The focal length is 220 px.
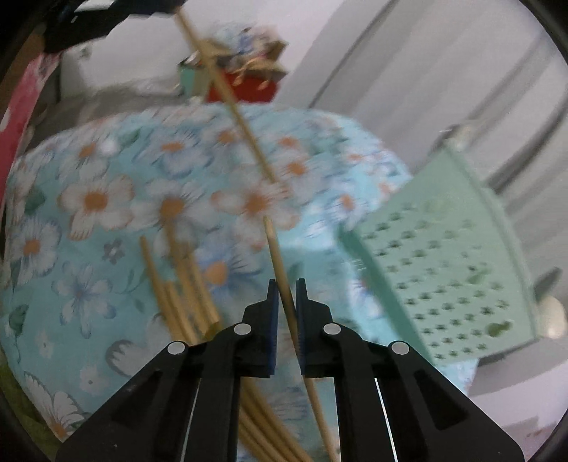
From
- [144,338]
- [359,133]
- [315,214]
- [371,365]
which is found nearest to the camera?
[371,365]

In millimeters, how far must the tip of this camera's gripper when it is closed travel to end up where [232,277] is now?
42

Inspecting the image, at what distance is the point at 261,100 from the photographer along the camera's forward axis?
106.3cm

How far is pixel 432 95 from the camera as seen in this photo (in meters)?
0.72

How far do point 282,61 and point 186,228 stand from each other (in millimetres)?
1249

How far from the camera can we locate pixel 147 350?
9.6 cm

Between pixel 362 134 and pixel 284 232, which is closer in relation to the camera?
pixel 284 232

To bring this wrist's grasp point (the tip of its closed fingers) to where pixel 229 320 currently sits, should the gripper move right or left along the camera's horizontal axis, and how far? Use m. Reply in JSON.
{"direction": "left", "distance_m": 0.037}

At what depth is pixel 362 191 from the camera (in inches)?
10.27

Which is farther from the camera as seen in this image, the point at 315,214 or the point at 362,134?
the point at 362,134

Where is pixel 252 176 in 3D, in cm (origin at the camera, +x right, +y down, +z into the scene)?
(-3.1, -5.4, 19.6)

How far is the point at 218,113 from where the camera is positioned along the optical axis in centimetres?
22.6

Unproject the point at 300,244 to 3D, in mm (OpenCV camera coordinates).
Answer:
(12, 7, 181)

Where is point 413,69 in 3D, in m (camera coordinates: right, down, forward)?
(0.633, -0.835, 0.731)

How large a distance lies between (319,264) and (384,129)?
1155 mm

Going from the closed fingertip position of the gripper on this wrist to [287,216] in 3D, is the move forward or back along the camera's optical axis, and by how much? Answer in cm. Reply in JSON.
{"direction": "forward", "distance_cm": 6.0}

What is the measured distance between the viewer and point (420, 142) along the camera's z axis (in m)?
0.88

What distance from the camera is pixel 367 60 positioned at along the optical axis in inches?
36.31

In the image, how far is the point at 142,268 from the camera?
0.390ft

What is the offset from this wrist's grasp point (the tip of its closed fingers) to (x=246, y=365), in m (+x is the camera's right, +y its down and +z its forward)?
(-0.015, 0.006, -0.065)

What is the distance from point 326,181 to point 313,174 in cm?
1.6

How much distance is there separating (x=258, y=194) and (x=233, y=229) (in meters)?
0.04

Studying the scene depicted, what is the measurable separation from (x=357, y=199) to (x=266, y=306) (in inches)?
7.62

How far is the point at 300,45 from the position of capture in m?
0.83

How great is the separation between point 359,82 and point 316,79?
0.26m

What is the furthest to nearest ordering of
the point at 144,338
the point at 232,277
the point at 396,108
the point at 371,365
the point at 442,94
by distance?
1. the point at 396,108
2. the point at 442,94
3. the point at 232,277
4. the point at 144,338
5. the point at 371,365

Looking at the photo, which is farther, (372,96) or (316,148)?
(372,96)
